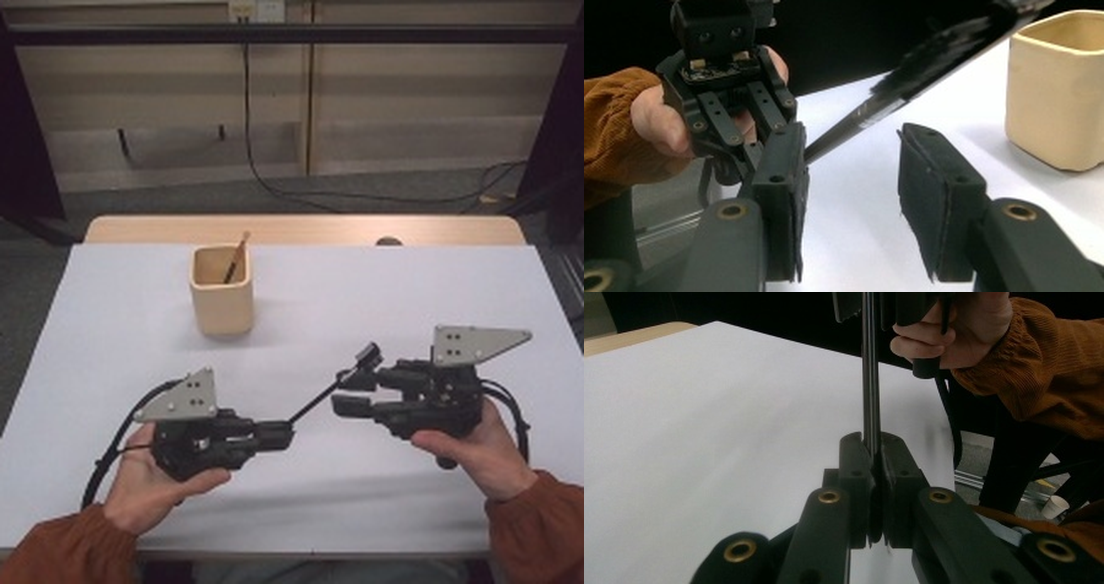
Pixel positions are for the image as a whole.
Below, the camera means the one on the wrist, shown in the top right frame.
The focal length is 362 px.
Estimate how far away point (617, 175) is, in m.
0.310
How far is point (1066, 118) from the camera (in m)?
0.276
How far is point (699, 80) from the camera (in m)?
0.217
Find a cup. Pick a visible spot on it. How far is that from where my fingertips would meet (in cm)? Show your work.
Where the fingertips would meet: pixel (849, 151), depth: about 11.2 cm
Cup: pixel (1078, 90), depth: about 26.0 cm
Forward = object depth - fingertip depth = 26.0 - 11.2 = 14.8 cm
Right of the fingertips: about 17.8 cm
Down from the fingertips: about -3.5 cm
Distance = sqrt(forward^2 + right^2 + down^2) = sqrt(14.8^2 + 17.8^2 + (-3.5)^2) = 23.4 cm
